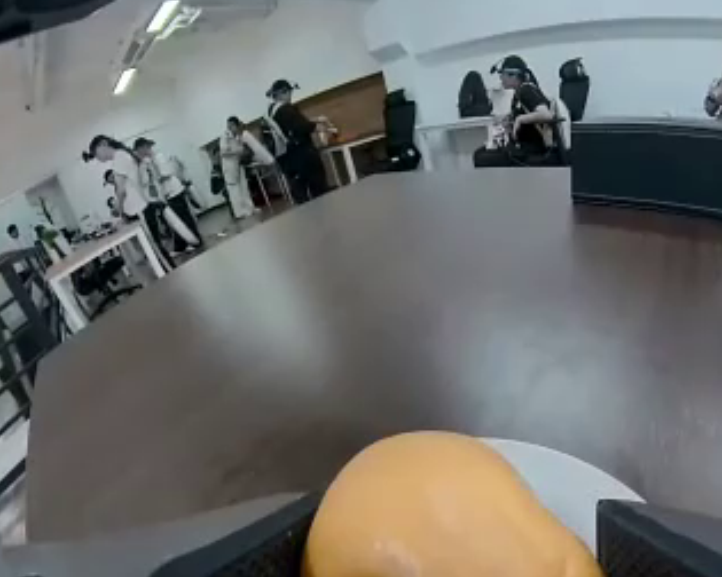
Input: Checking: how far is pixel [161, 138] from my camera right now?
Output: 7.391 metres.
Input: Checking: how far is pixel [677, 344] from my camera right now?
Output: 0.150 metres.
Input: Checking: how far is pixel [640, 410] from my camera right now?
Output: 0.127 metres.
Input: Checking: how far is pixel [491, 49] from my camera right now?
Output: 3.073 metres.
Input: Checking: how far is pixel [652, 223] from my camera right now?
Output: 0.287 metres.
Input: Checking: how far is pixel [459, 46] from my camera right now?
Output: 3.270 metres.
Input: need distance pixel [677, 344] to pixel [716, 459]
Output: 0.083 metres.
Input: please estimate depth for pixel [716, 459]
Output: 0.088 metres.
